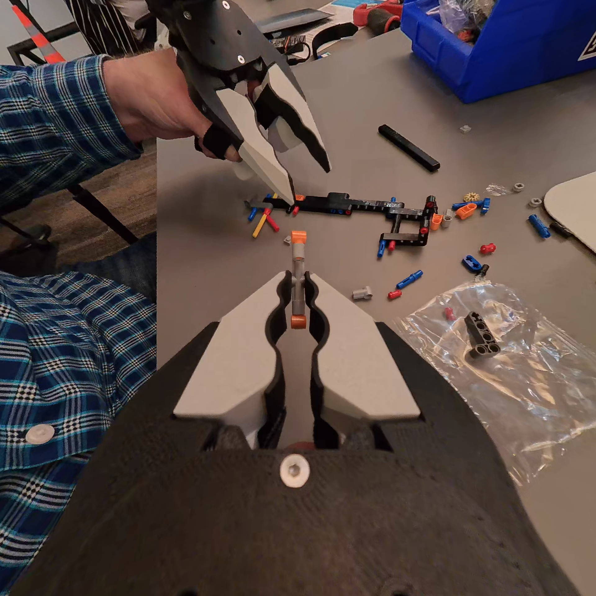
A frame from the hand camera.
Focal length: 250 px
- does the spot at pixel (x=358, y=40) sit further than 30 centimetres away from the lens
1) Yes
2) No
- 1)
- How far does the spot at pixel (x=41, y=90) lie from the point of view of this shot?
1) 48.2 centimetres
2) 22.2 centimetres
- 2)
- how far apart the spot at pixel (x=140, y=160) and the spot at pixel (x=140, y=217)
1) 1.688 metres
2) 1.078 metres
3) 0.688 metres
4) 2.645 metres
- 3)
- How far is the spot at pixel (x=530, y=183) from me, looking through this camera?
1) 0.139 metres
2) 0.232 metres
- 2)
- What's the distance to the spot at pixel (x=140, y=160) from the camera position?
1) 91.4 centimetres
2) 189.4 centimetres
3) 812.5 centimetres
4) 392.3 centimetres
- 2)
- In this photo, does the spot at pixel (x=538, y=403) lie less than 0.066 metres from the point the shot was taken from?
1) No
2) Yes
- 1)
